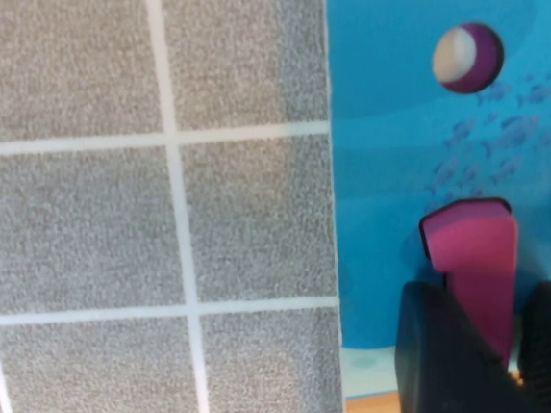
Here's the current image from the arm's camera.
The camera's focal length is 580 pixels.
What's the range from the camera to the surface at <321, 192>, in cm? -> 12.1 cm
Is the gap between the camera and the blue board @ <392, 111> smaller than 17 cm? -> Yes
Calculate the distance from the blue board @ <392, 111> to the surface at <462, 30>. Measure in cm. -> 1.8 cm
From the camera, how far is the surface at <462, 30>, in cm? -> 10.4 cm
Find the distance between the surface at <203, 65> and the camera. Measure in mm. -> 116 mm
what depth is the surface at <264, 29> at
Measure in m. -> 0.114 m
